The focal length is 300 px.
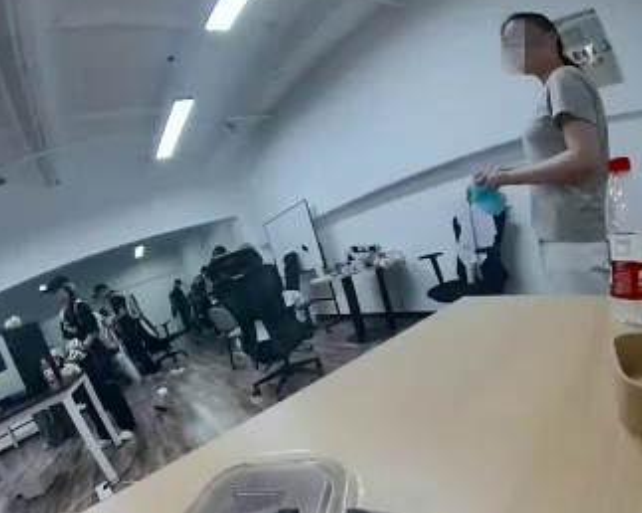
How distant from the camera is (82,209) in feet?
13.120

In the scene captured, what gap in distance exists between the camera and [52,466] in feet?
5.352

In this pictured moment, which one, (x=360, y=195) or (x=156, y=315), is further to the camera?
(x=156, y=315)

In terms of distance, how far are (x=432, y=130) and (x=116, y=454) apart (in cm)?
392.7

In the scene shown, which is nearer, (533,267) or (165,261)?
(533,267)

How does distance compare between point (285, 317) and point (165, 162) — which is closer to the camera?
point (285, 317)

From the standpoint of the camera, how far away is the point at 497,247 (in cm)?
224.5

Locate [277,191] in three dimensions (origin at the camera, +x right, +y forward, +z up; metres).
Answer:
(-0.645, 4.654, 0.982)

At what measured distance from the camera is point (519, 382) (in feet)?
0.915

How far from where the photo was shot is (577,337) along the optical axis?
33.6cm

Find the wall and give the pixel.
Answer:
[450, 68]

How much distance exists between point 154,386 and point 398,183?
3926 mm

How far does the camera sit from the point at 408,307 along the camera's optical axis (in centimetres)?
332.8

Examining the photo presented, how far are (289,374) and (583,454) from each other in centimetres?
251.5

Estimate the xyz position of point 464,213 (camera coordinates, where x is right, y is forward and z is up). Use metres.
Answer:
(1.186, 2.486, 0.404)

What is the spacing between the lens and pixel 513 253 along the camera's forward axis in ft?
7.666

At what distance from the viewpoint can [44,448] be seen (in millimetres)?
2038

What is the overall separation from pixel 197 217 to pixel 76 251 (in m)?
1.984
